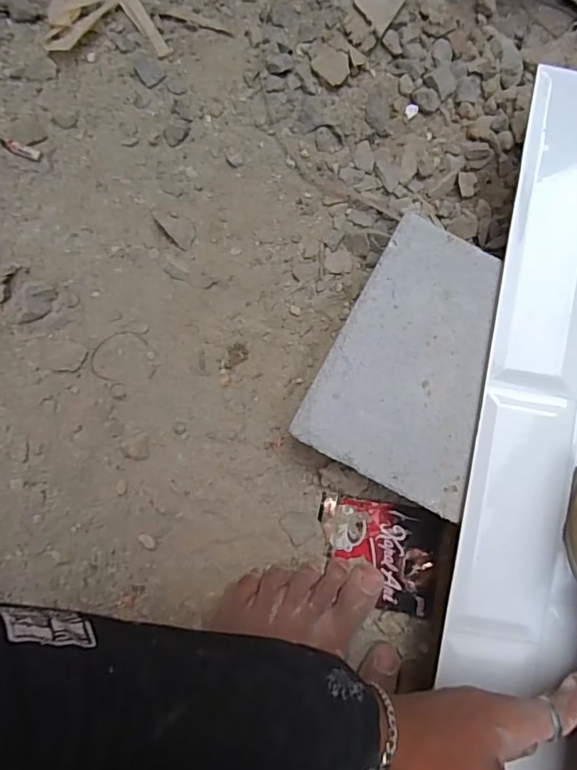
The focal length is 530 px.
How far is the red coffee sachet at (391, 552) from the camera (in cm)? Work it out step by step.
Opposite edges: (317, 516), (443, 536)
Physical span ≈ 11.2 cm
Span in pixels = √((443 - 317)² + (536 - 516)²) = 128 px
Depth = focal length · physical span / span in pixels = 530 · 11.2 / 128 = 46.4 cm
